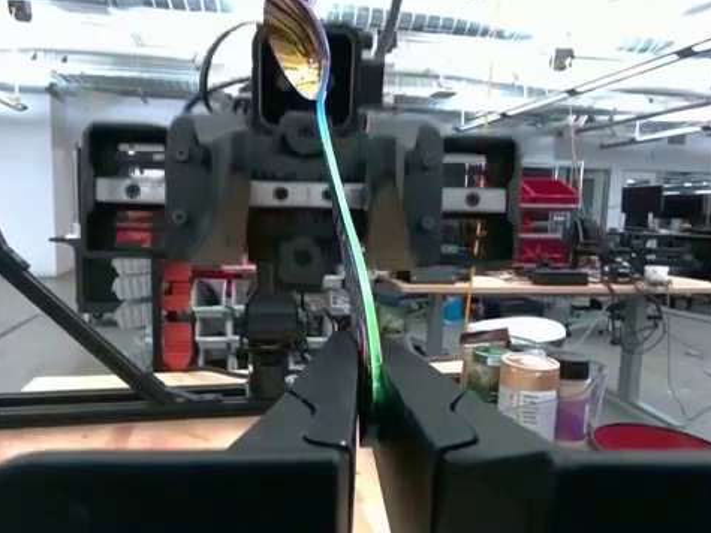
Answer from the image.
<question>How far apart, point to point, are the spot at x=195, y=330 and the spot at x=30, y=102? Use meters.</question>
<answer>3.57</answer>
<question>If I'm looking through this camera, how far away is the spot at x=451, y=110? Use meters.</question>
<answer>5.21</answer>
<question>depth of the spot at x=195, y=330
Use meters.</question>
<answer>2.47</answer>
<question>How much distance lies between the spot at x=508, y=220 and the spot at x=451, y=110, point to point? Use meters.</question>
<answer>5.34</answer>
<question>The spot at x=30, y=102 — depth? Use meters.</question>
<answer>4.39</answer>
<question>Would you say the spot at x=166, y=75 or the spot at x=692, y=136 is farther from the camera?</question>
<answer>spot at x=692, y=136</answer>
<question>Which has more distance from the camera: the spot at x=559, y=86 or the spot at x=508, y=220?</question>
<answer>spot at x=559, y=86</answer>
